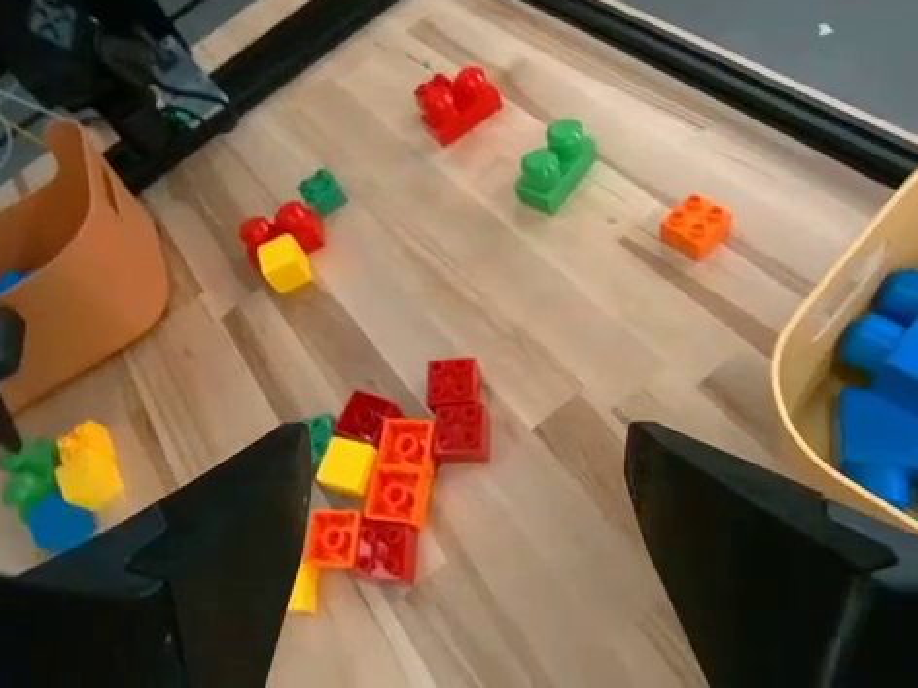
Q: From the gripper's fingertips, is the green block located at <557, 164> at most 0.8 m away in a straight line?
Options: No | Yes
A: Yes
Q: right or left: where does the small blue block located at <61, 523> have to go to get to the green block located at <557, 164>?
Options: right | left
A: right
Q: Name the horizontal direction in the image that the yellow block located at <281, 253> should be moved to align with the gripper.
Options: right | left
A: right
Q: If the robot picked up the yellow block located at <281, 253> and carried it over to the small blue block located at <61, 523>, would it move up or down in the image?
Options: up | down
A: down
